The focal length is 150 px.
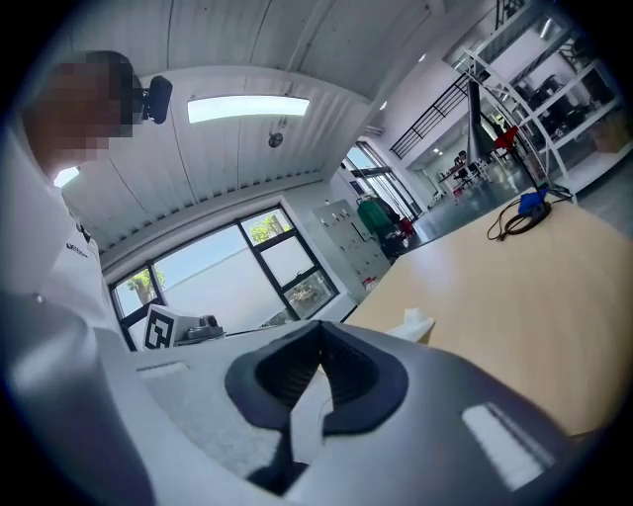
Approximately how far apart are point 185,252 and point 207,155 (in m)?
1.52

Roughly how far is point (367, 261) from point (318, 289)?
39.56 inches

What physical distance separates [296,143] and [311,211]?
1138 millimetres

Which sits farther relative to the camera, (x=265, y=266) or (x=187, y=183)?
(x=265, y=266)

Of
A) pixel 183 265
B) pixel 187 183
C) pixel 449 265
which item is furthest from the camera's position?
pixel 183 265

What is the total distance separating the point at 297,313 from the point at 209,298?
1387 millimetres

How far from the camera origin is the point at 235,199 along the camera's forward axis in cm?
216.9

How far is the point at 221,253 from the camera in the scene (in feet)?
7.12

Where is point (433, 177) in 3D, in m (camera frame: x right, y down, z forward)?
(4.389, -2.765, 4.751)

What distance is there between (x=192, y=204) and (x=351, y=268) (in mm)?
2587

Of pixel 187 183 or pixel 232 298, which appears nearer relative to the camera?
pixel 187 183

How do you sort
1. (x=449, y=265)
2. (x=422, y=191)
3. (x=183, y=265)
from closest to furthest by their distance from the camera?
(x=449, y=265)
(x=183, y=265)
(x=422, y=191)

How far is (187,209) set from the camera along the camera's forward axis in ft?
5.79

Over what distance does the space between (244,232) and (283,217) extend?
0.80 m

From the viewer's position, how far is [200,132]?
3.496ft

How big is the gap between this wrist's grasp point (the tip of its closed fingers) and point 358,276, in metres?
2.16

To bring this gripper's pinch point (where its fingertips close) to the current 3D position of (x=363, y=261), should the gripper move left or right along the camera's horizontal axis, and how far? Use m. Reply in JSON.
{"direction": "right", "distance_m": 0.670}

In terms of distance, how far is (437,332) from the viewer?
29.8cm

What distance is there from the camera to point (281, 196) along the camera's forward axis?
269.6cm

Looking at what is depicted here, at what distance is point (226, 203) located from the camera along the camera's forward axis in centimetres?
207.1

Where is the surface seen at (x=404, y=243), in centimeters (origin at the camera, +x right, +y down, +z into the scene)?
(194.4, -10.4, 327.5)

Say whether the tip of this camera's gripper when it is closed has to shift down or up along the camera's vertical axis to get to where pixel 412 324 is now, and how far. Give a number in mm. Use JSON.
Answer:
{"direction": "down", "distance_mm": 152}

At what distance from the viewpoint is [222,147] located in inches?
55.23

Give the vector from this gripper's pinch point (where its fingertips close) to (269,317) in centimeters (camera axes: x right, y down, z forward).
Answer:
(-79.3, 102.6, 202.5)

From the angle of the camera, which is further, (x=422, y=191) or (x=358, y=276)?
(x=422, y=191)

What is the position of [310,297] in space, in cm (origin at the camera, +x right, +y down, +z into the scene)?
(-19.5, 87.2, 253.8)

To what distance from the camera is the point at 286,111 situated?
115.8 centimetres
